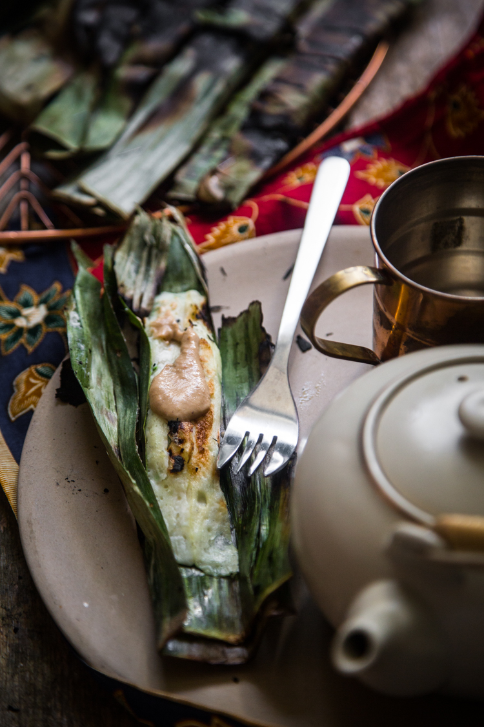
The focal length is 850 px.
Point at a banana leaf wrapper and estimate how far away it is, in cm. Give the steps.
Pixel: (245, 495)
Edge pixels: (173, 208), (245, 658)
Apparent size = √((245 - 173)² + (658 - 208)²) = 456 px
True size ≈ 18.5 cm
Distance from the camera = focal length × true size / apparent size = 850 × 18.5 / 456 = 34.5 cm
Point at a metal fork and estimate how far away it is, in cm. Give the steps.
Pixel: (273, 383)
Edge pixels: (250, 472), (337, 156)
Apparent size = √((337 - 250)² + (472 - 156)²) = 328 px
True size ≈ 15.0 cm
Distance from the camera = focal length × true size / apparent size = 850 × 15.0 / 328 = 38.9 cm
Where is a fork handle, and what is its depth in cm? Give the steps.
Pixel: (310, 248)
Edge pixels: (277, 367), (338, 156)
Apparent size = √((338 - 277)² + (367 - 156)²) = 220 px
True size ≈ 11.5 cm
Distance from the camera = focal length × true size / apparent size = 850 × 11.5 / 220 = 44.4 cm
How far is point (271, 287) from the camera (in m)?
0.447
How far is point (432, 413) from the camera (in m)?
0.277
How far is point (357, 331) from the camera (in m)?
0.424
